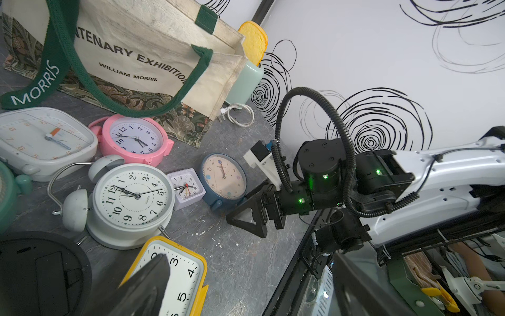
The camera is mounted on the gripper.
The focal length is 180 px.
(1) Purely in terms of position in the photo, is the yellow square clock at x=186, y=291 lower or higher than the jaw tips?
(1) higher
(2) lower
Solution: 2
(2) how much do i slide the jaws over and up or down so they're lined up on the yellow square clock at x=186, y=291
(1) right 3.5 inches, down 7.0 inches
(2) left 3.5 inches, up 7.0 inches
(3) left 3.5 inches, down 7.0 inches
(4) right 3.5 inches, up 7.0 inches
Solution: 3
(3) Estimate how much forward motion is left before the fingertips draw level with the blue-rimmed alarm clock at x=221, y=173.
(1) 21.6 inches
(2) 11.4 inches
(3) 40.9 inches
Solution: 2
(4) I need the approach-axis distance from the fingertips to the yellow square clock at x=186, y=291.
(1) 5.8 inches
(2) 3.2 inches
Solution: 2
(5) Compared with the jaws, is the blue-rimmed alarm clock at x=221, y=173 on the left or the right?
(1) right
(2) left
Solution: 2
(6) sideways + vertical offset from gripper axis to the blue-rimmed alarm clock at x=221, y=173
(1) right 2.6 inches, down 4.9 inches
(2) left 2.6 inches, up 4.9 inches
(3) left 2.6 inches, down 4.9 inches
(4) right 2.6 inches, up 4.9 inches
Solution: 3
